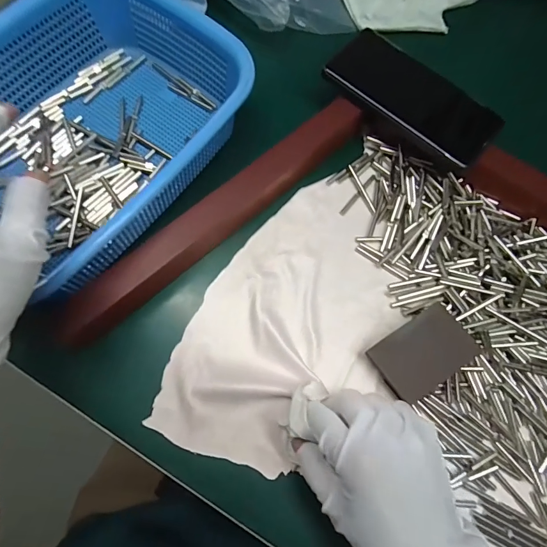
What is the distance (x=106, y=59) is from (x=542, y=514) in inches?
21.84

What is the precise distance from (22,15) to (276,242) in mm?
287

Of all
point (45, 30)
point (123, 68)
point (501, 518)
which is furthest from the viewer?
point (123, 68)

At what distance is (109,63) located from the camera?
14.42 inches

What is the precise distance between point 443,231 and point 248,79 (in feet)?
0.693

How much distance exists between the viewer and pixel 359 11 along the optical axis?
15.73 inches

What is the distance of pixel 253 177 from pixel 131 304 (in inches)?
5.80

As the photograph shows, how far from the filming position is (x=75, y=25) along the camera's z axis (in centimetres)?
33.7

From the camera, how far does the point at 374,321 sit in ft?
0.997

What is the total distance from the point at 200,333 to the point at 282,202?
0.141 metres

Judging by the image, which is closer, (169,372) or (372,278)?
(169,372)

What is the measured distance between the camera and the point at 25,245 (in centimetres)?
19.1

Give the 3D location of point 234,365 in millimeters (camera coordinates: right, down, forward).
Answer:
(-31, 74, 288)

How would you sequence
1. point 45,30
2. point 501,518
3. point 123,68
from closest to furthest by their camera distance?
point 501,518 < point 45,30 < point 123,68

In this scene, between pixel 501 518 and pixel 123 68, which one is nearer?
pixel 501 518

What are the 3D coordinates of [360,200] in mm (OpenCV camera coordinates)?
(83, -69, 341)

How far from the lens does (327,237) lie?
33.2cm

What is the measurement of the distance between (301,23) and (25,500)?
77.7 cm

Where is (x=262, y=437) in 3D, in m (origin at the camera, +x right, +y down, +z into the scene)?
(-0.008, 0.128, 0.278)

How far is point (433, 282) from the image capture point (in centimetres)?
31.0

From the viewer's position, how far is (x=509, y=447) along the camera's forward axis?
0.277m

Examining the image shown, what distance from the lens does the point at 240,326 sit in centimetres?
30.0
